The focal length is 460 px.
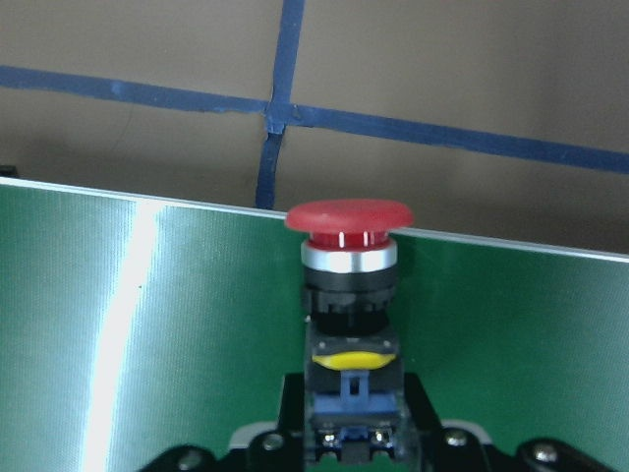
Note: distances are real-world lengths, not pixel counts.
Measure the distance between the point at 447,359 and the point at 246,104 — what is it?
0.149 meters

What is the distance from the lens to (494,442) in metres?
0.176

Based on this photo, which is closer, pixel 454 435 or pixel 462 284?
pixel 454 435

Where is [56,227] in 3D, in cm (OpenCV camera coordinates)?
(-9.2, -0.3, 16.1)

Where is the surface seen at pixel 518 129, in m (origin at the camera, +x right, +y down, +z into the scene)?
(0.100, -0.053, 0.227)

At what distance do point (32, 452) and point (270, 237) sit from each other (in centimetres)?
12.3

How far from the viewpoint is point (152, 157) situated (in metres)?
0.228

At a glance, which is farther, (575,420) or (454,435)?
(575,420)

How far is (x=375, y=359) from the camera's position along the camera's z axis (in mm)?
138

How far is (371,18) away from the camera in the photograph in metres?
0.220

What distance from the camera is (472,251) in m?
0.164

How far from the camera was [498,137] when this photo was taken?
0.228 m

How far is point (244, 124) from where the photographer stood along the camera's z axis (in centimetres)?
22.6

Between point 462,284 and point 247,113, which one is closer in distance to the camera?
point 462,284

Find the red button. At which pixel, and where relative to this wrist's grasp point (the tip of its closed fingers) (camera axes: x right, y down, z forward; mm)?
(349, 285), offset (-2, -42, -21)

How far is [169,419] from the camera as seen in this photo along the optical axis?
0.173m

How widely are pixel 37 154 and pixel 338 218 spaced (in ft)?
0.569

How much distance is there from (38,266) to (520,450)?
0.162 meters
